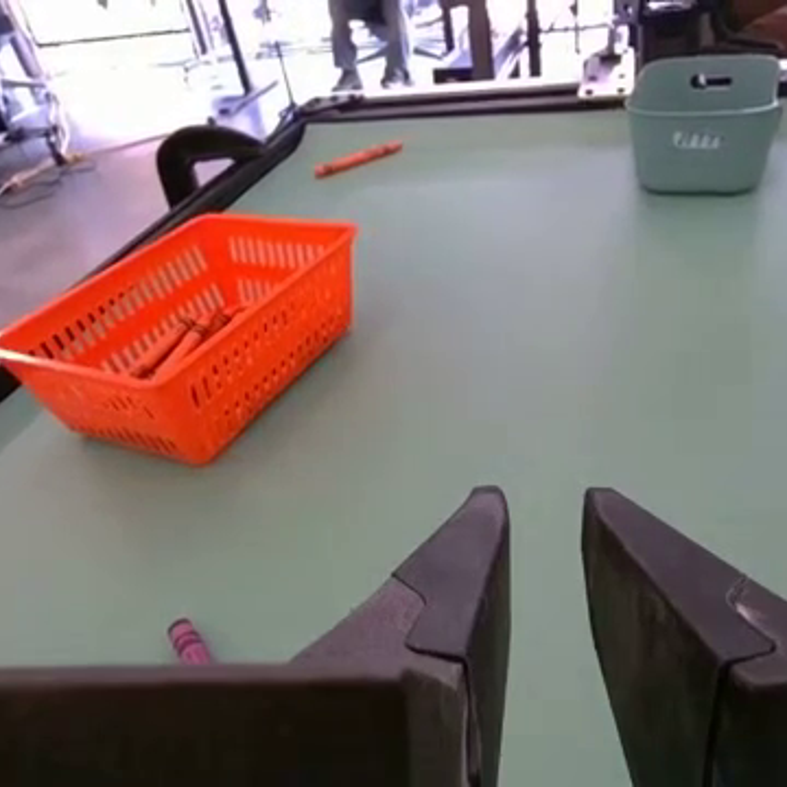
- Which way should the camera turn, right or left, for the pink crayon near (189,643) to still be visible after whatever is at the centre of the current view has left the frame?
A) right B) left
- B) left
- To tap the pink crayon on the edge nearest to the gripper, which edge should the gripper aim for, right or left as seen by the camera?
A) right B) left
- A) right
